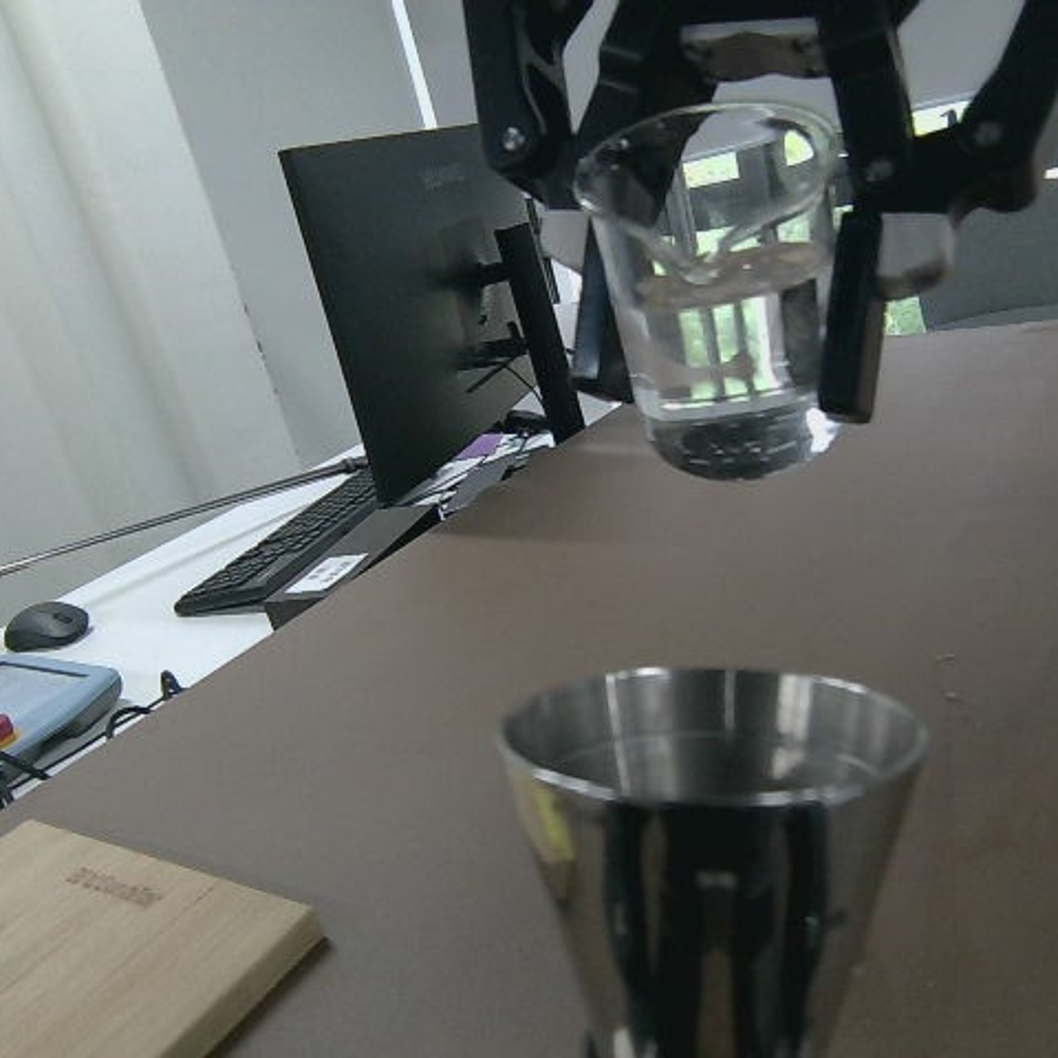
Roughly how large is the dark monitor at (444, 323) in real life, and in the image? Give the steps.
Actual size ~ 31.3 cm
Endpoints: (390, 138), (477, 436)
Size in the image = sqrt((477 - 390)**2 + (436 - 138)**2) = 310 px
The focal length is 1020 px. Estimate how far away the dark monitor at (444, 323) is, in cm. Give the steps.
Distance from the camera = focal length * actual size / size in the image = 1020 * 31.3 / 310 = 103.0 cm
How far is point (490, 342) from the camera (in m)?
1.17
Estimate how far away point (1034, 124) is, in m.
0.18
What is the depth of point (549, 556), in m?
0.83
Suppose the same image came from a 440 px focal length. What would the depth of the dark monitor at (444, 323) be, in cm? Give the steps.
Distance from the camera = focal length * actual size / size in the image = 440 * 31.3 / 310 = 44.4 cm
